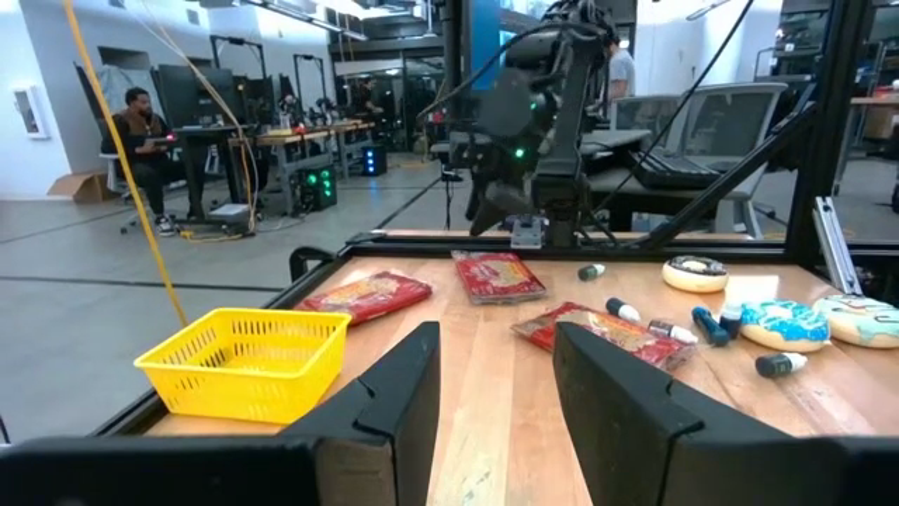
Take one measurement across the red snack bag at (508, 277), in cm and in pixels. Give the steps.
Actual size: about 10.5 cm
Edges: (461, 277), (535, 277)
Size in pixels = 535 - 461 = 74 px
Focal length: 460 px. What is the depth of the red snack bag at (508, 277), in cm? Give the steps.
Distance = focal length * actual size / size in pixels = 460 * 10.5 / 74 = 65.3 cm
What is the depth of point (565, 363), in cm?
9.6
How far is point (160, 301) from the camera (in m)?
2.710
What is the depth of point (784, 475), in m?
0.041
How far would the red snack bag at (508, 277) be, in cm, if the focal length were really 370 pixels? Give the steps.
Distance = focal length * actual size / size in pixels = 370 * 10.5 / 74 = 52.5 cm
